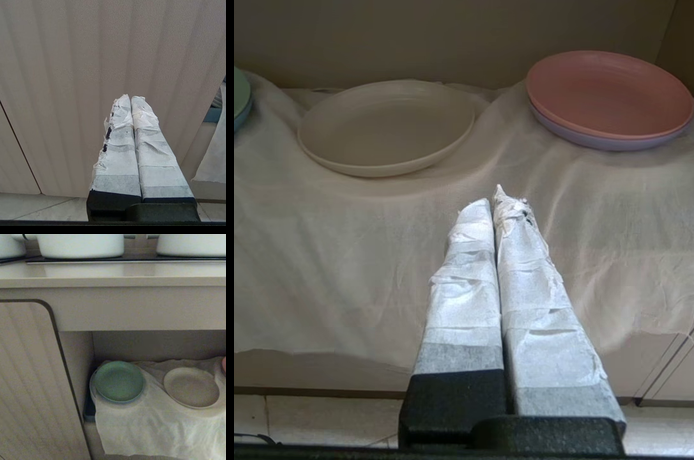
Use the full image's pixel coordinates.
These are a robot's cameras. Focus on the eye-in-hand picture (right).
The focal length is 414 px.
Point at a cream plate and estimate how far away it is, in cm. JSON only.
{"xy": [386, 125], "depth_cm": 49.9}
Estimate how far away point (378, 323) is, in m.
0.491
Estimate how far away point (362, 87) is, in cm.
53.2
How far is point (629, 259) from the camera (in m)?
0.458
